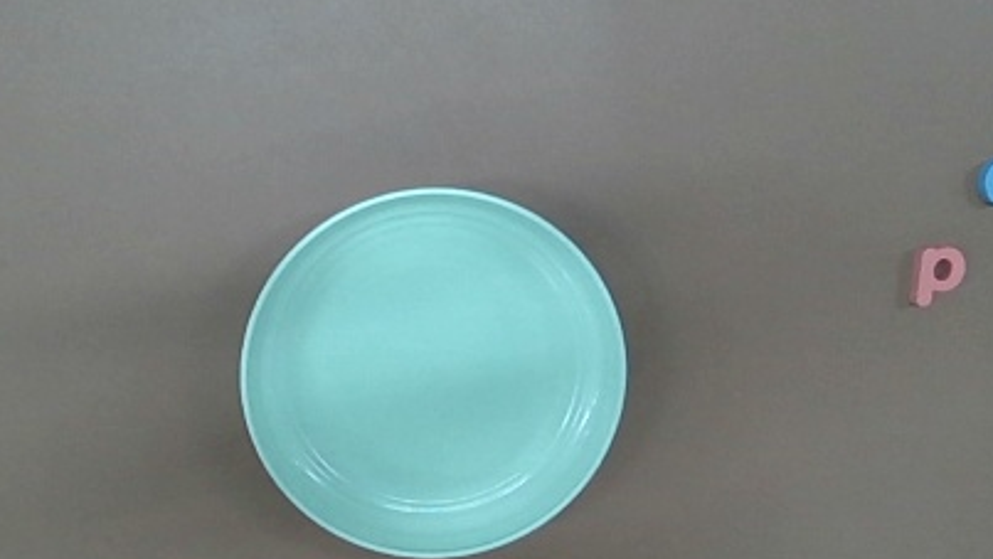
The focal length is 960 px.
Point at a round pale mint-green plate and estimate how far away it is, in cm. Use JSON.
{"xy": [432, 373], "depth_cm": 51.2}
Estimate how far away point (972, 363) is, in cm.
52.8
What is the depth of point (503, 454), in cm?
52.2
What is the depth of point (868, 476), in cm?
54.3
